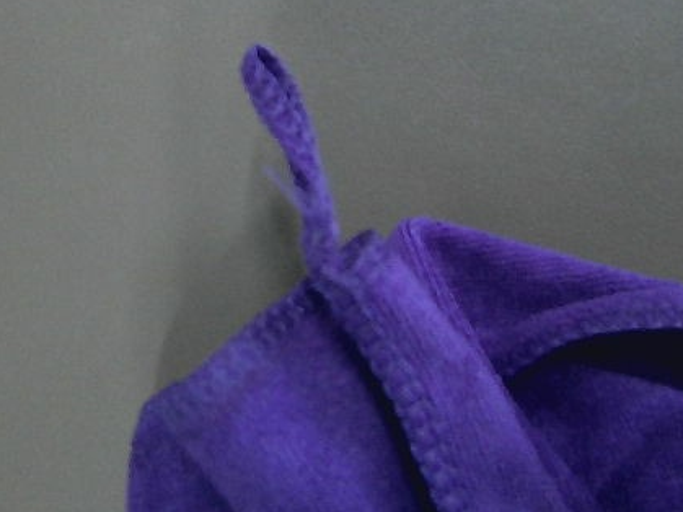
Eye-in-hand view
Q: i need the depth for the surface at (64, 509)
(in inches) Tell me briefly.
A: The camera is separated from the surface at (64, 509) by 7.6 inches.
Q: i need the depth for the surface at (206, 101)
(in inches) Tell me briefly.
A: The camera is separated from the surface at (206, 101) by 6.8 inches.
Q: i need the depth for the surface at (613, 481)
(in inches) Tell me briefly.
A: The camera is separated from the surface at (613, 481) by 5.7 inches.
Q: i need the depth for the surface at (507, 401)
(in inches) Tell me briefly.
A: The camera is separated from the surface at (507, 401) by 5.3 inches.
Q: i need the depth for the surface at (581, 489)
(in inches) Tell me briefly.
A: The camera is separated from the surface at (581, 489) by 5.7 inches.
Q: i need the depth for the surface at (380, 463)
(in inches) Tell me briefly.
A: The camera is separated from the surface at (380, 463) by 5.1 inches.
